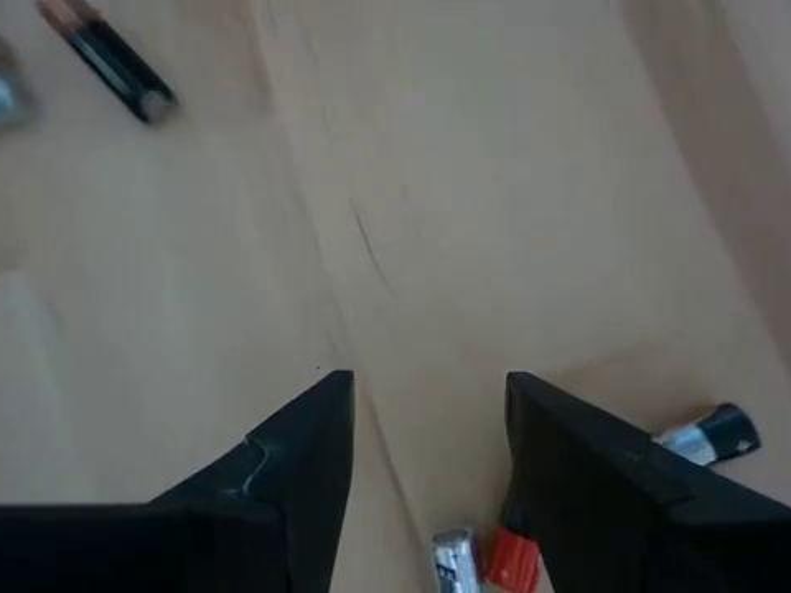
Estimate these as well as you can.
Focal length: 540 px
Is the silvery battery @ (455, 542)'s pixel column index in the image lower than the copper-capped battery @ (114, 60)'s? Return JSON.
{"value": "no"}

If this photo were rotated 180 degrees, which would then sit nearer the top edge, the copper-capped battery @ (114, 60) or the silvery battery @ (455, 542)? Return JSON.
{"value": "the silvery battery"}

